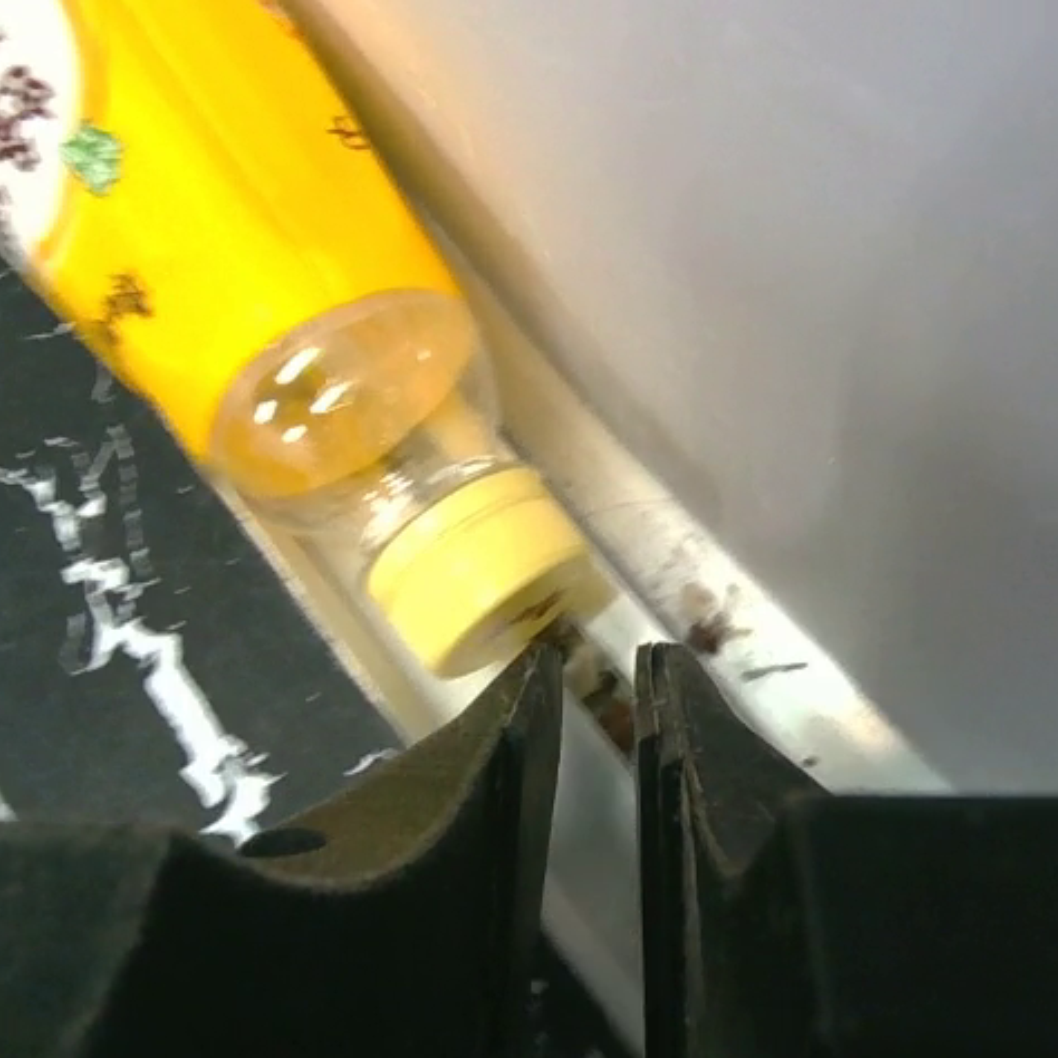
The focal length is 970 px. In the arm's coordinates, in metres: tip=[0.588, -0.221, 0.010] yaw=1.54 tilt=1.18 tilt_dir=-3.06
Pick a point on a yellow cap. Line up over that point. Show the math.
Yellow cap: at (478, 570)
Going straight down, the gripper lands at: (595, 657)
Error right in the picture ≈ -0.007 m
Error up in the picture ≈ 0.007 m
Picture right, in the arm's axes = (cos(yaw), sin(yaw)) = (cos(1.54), sin(1.54)) = (0.031, 1.000)
Picture up, in the arm's axes = (-sin(yaw), cos(yaw)) = (-1.000, 0.031)
Move = error right · picture right + error up · picture up = -0.007 · (0.031, 1.000) + 0.007 · (-1.000, 0.031) = (-0.007, -0.007) m
Target = tip + move = (0.588, -0.221) + (-0.007, -0.007) = (0.581, -0.228) m
Length of the move = √((-0.007)² + (-0.007)²) = 0.010 m
Lined up before the move (within 0.02 m)? 0.010 < 0.02, so yes
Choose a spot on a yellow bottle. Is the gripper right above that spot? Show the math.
Yellow bottle: at (137, 135)
Going straight down, the gripper lands at: (595, 657)
Error right in the picture ≈ -0.049 m
Error up in the picture ≈ 0.064 m
Picture right, in the arm's axes = (cos(yaw), sin(yaw)) = (cos(1.54), sin(1.54)) = (0.031, 1.000)
Picture up, in the arm's axes = (-sin(yaw), cos(yaw)) = (-1.000, 0.031)
Move = error right · picture right + error up · picture up = -0.049 · (0.031, 1.000) + 0.064 · (-1.000, 0.031) = (-0.066, -0.047) m
Target = tip + move = (0.588, -0.221) + (-0.066, -0.047) = (0.522, -0.268) m
Length of the move = √((-0.066)² + (-0.047)²) = 0.081 m
Lined up (within 0.02 m)? 0.081 ≥ 0.02, so no
